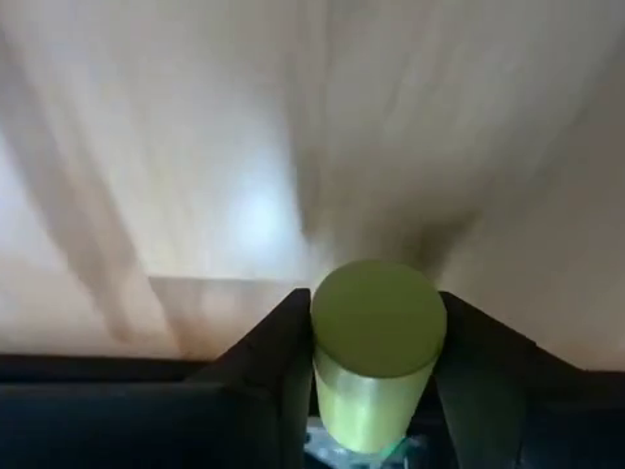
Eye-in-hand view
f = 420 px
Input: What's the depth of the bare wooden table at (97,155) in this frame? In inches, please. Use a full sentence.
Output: The depth of the bare wooden table at (97,155) is 3.6 in.
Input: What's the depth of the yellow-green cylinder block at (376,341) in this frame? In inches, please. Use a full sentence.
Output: The depth of the yellow-green cylinder block at (376,341) is 3.3 in.
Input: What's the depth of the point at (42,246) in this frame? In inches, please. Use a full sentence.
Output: The depth of the point at (42,246) is 4.5 in.
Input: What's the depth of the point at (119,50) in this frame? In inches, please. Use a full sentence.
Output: The depth of the point at (119,50) is 2.9 in.
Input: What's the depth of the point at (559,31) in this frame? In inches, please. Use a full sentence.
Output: The depth of the point at (559,31) is 2.7 in.
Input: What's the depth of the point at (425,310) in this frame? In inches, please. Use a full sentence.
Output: The depth of the point at (425,310) is 3.4 in.
